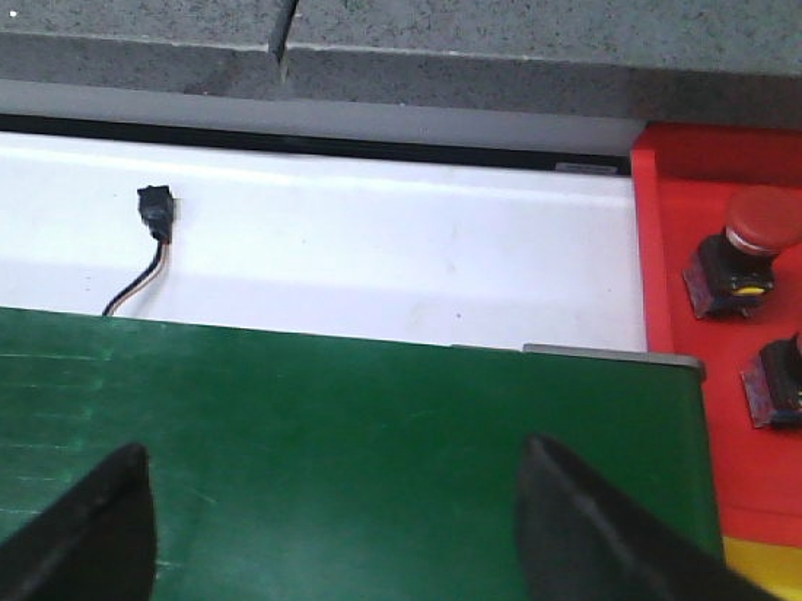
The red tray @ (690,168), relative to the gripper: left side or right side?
right
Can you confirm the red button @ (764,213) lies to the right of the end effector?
yep
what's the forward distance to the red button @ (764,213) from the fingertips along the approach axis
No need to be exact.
25 cm
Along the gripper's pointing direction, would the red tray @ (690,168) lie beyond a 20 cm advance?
yep
